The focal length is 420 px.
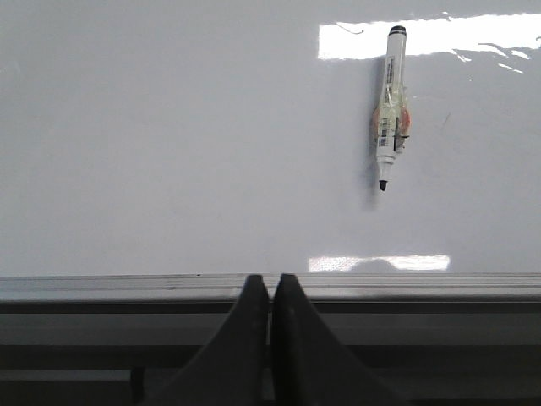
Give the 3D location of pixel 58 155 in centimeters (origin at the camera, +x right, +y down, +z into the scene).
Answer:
(-17.5, -2.5, 34.6)

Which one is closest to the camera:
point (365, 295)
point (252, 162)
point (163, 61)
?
point (365, 295)

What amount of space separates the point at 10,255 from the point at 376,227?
0.940ft

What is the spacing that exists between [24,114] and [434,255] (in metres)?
0.353

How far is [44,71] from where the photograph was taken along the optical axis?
14.32 inches

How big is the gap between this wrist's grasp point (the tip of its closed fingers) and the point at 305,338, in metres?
0.036

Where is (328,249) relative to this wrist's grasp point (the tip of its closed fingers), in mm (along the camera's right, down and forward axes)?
(45, 17, 208)

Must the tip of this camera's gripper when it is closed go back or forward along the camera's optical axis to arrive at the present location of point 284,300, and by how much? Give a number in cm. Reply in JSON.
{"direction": "back", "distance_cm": 2.0}

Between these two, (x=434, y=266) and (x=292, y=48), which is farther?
(x=292, y=48)

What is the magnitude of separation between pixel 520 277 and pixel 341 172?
0.155m

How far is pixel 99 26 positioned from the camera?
0.373 metres

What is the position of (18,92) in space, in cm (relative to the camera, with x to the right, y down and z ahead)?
(-21.6, -8.0, 36.0)

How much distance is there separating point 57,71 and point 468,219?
1.191ft

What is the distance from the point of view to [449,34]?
36.7 centimetres

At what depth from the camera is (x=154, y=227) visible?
1.084 feet

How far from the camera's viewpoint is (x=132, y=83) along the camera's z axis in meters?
0.360

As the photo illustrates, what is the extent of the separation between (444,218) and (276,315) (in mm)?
269

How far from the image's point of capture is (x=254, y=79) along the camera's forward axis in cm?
35.9

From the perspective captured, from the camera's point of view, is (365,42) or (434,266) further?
(365,42)

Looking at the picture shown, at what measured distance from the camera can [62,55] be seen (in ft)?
1.204

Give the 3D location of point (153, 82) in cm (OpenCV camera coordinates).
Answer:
(-10.1, -8.9, 36.0)

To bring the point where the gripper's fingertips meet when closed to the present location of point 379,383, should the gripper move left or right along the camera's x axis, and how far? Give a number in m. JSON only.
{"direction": "right", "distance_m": 0.018}

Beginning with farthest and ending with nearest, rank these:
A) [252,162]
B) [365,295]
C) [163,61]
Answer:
[163,61] → [252,162] → [365,295]

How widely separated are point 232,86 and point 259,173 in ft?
0.266

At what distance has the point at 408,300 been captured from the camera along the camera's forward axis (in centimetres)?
31.2

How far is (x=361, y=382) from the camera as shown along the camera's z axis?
6.8 centimetres

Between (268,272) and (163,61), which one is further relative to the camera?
(163,61)
